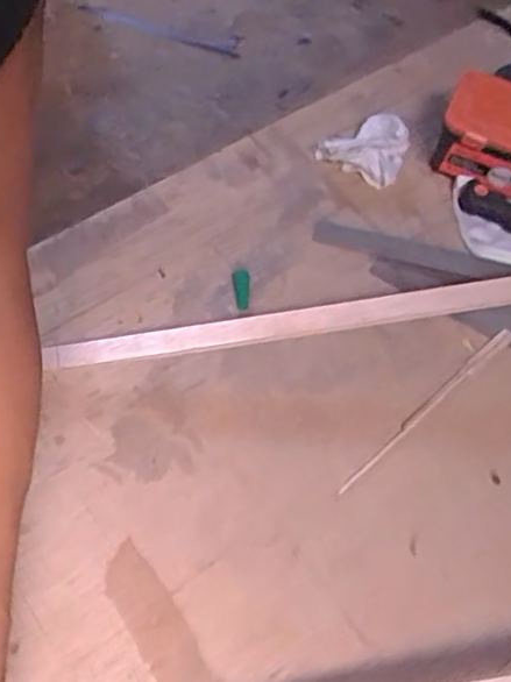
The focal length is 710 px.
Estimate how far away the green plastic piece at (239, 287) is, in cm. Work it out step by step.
Edge pixels: (239, 267), (244, 311)
Physical span ~ 3.8 cm
Span in the image = sqrt((244 - 239)**2 + (311 - 267)**2) = 44 px
Depth = focal length * physical span / span in the image = 710 * 3.8 / 44 = 61.3 cm
